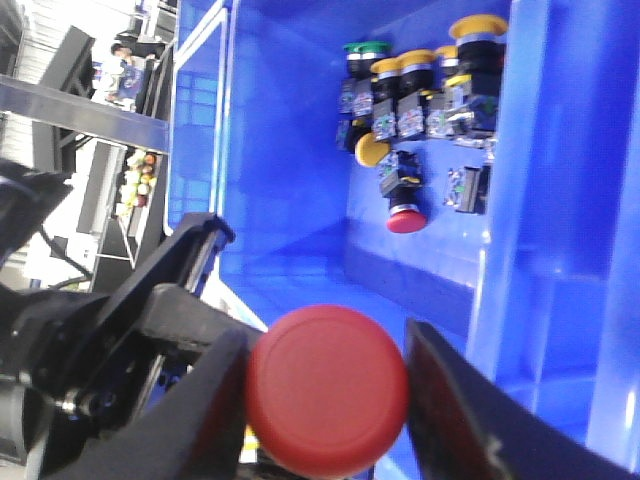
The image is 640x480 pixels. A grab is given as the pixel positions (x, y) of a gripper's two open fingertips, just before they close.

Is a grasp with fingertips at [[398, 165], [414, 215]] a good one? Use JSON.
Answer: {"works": false, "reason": "too_narrow"}

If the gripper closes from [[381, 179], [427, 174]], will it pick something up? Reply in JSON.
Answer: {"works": true}

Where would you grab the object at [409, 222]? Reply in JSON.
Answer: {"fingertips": [[383, 210], [432, 164]]}

